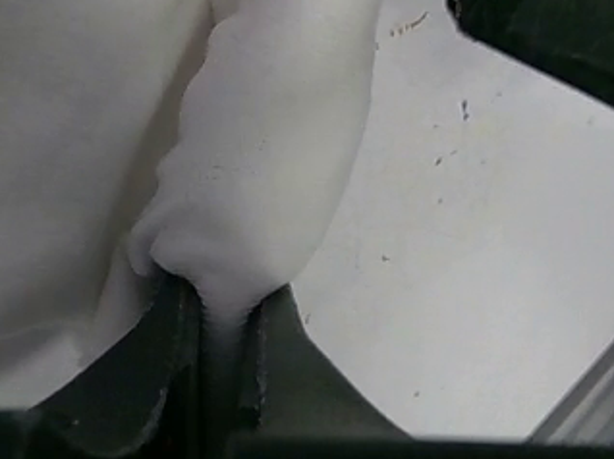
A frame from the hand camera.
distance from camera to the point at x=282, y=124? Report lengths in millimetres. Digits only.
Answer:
131
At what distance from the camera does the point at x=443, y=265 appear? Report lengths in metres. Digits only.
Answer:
0.234
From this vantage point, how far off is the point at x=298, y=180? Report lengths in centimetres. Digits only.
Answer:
13.6
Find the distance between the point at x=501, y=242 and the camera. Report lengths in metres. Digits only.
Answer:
0.253
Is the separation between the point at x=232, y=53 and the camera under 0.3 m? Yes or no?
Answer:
Yes.
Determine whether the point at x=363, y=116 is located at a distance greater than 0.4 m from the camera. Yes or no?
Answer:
No.
